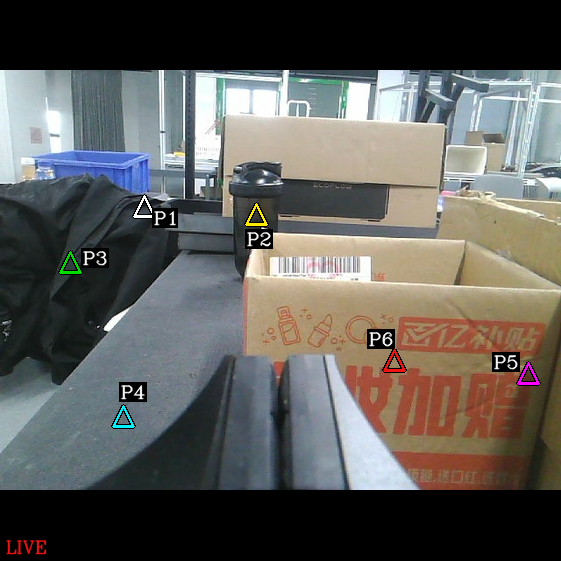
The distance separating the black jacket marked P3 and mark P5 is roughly 1012 millimeters.
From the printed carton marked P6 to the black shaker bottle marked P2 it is 488 millimeters.
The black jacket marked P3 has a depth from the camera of 1045 millimeters.
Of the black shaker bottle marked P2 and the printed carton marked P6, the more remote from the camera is the black shaker bottle.
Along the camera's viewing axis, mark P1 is 1070 millimeters out.
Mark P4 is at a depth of 382 millimeters.
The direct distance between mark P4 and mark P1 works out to 763 millimeters.
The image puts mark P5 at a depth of 264 millimeters.
